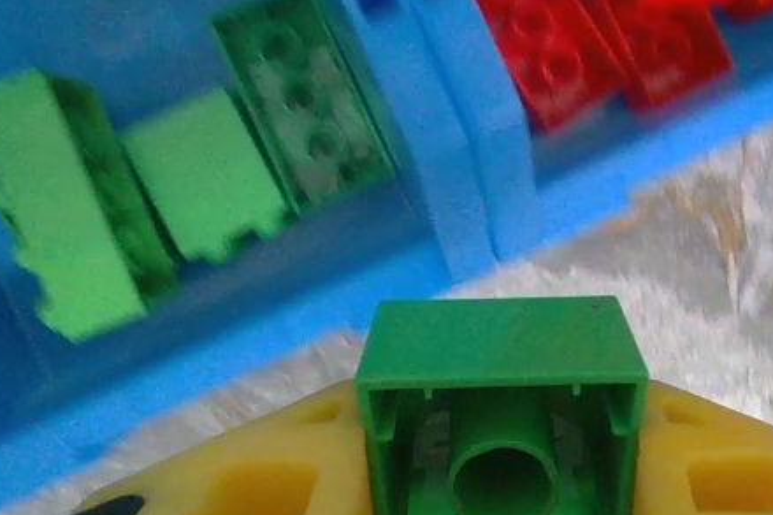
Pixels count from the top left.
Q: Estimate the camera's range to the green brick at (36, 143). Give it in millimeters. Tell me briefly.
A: The green brick at (36, 143) is at a depth of 165 millimeters.
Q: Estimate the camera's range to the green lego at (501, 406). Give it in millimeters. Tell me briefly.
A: The green lego at (501, 406) is at a depth of 78 millimeters.
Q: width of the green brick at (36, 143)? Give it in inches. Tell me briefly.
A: To fit around the green brick at (36, 143), the fingers should spread 1.3 inches.
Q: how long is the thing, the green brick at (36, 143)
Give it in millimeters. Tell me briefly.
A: Judging from the image, the green brick at (36, 143) is about 66 millimeters long.
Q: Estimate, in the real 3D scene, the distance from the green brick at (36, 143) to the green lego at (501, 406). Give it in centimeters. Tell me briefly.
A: Going straight from the green brick at (36, 143) to the green lego at (501, 406) covers 14.5 centimeters.
